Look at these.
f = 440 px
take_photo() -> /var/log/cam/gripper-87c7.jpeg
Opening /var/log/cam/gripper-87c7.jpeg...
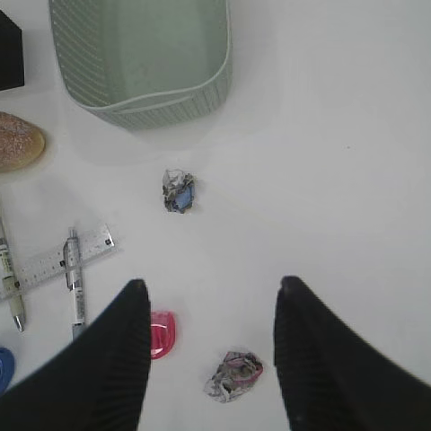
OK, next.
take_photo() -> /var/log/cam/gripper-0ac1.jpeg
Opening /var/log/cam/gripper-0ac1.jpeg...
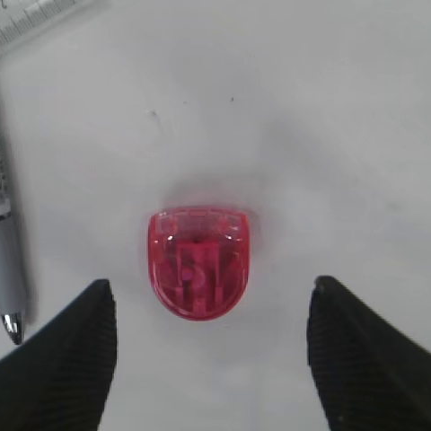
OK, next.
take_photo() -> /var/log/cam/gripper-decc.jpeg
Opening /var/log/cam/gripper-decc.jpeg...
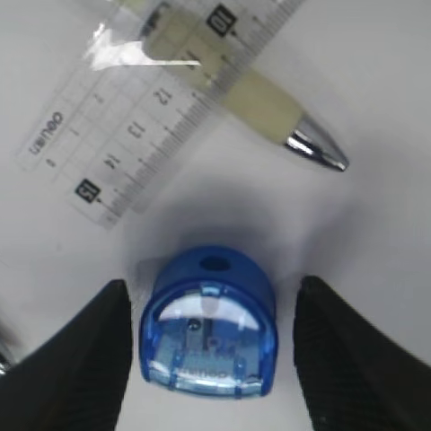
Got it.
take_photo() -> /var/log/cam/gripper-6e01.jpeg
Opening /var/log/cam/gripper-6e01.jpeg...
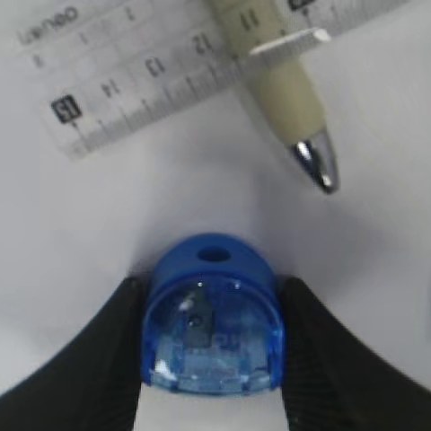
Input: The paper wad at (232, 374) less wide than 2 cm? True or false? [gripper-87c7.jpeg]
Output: false
